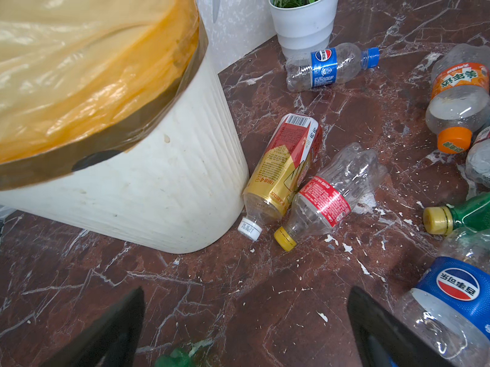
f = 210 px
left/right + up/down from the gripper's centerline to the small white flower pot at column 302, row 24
Right by 4.3 inches, up by 6.3 inches.
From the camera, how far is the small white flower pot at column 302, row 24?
~14.8 inches.
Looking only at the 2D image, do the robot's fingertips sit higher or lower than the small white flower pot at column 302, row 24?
Lower.
